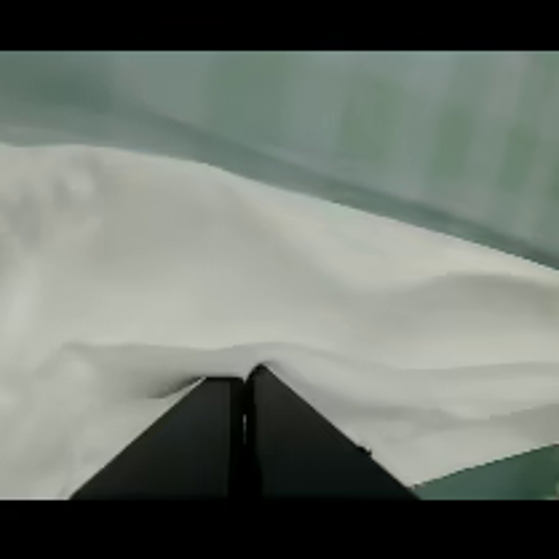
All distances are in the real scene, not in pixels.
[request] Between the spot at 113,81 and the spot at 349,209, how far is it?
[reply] Around 0.138 metres, point to point.
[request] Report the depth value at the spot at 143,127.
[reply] Depth: 0.220 metres.
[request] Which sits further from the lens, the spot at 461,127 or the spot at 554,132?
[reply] The spot at 554,132 is further away.
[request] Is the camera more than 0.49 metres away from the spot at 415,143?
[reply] No.
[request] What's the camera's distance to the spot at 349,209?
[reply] Maybe 0.310 metres.
